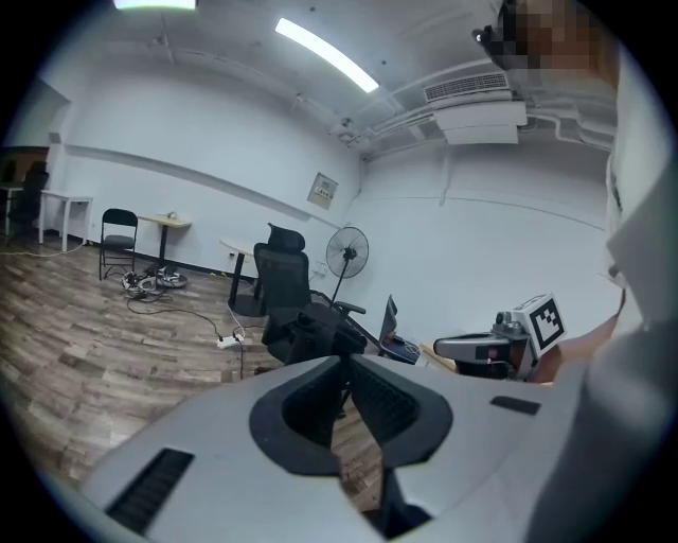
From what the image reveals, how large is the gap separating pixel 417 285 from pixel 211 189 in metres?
3.165

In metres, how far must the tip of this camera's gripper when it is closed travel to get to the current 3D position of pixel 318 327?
0.484

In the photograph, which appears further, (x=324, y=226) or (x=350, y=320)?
(x=324, y=226)

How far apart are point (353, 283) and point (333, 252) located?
0.633 meters

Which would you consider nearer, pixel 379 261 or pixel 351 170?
pixel 379 261

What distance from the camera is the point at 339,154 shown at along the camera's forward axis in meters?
2.620

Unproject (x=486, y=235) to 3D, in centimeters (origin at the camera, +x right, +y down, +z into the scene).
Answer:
(149.7, -39.0, 129.8)

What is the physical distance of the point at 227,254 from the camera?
224.1 centimetres

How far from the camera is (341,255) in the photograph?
2490mm

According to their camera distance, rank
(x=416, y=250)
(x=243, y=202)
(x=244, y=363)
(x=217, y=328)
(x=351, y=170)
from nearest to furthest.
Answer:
1. (x=244, y=363)
2. (x=217, y=328)
3. (x=416, y=250)
4. (x=243, y=202)
5. (x=351, y=170)

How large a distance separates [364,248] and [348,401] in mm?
1822

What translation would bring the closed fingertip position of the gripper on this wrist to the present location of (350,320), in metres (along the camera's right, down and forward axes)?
(0.127, 0.733, 2.486)

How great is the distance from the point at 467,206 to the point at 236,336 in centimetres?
273.6

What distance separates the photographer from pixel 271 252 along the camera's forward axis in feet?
3.116

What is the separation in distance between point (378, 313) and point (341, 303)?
3.940 ft

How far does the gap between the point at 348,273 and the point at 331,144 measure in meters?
2.382

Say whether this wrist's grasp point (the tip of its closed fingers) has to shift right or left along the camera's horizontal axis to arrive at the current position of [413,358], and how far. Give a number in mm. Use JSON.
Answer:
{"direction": "right", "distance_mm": 585}

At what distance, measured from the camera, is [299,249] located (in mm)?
1184

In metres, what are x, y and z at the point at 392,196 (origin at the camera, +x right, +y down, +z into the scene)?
(0.814, -1.241, 2.370)

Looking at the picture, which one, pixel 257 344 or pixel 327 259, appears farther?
pixel 327 259

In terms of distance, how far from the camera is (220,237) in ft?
6.919

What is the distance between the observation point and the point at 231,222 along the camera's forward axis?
6.995ft

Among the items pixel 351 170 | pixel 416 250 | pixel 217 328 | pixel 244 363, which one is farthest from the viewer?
pixel 351 170

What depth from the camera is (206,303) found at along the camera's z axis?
57.52 inches

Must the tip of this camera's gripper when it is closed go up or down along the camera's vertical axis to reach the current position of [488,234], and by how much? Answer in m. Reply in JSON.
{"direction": "up", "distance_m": 0.453}

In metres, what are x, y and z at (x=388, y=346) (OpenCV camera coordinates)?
(0.396, 0.623, 1.274)

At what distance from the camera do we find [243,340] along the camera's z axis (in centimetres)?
123.6
